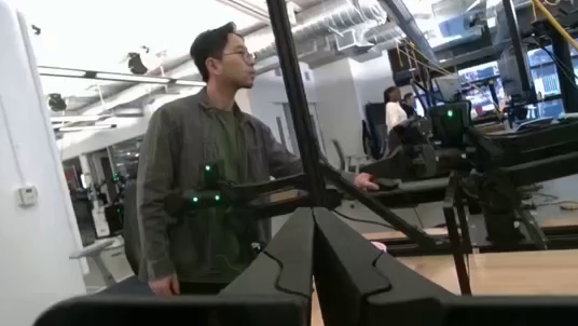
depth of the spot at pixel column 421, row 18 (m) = 5.02
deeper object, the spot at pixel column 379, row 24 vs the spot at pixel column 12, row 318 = spot at pixel column 379, row 24
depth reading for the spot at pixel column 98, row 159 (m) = 4.90
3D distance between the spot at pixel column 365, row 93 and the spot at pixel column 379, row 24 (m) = 1.03
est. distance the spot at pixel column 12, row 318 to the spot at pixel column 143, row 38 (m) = 3.29
